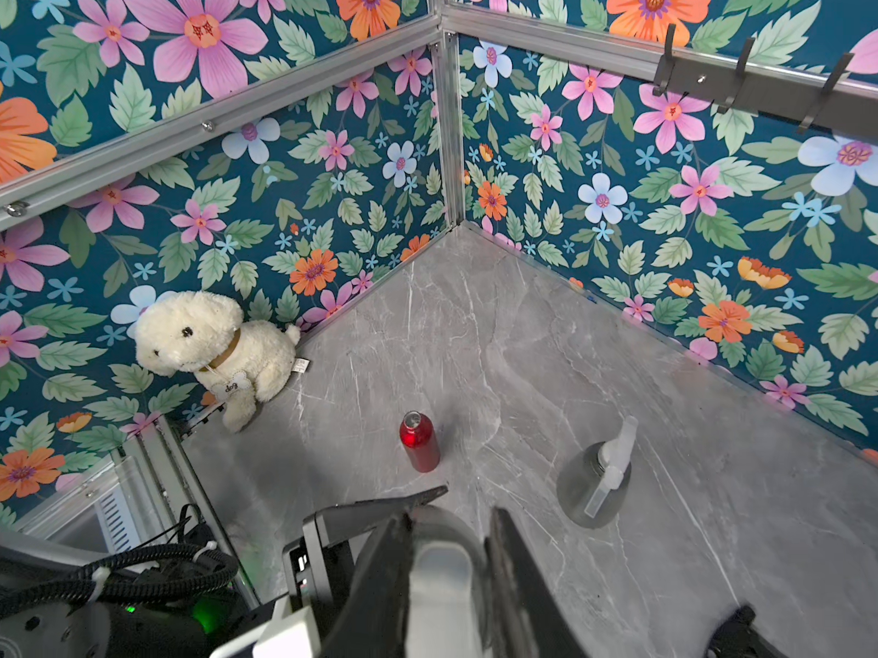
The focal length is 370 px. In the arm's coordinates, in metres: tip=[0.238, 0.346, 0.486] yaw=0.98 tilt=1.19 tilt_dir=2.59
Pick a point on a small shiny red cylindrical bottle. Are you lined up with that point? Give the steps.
Small shiny red cylindrical bottle: pixel (418, 444)
Spot straight below the gripper: (473, 641)
Error right in the image: about -0.061 m
Error up in the image: about 0.190 m
Image right, in the arm's axes = (cos(yaw), sin(yaw)) = (cos(0.98), sin(0.98)) = (0.557, 0.830)
Image up, in the arm's axes = (-sin(yaw), cos(yaw)) = (-0.830, 0.557)
Move = error right * image right + error up * image up = -0.061 * (0.557, 0.830) + 0.190 * (-0.830, 0.557) = (-0.192, 0.055) m
Goal = tip + move = (0.238, 0.346) + (-0.192, 0.055) = (0.046, 0.401) m
Distance to move = sqrt((-0.192)^2 + 0.055^2) = 0.200 m
Lined up (within 0.02 m)? 0.200 >= 0.02, so no
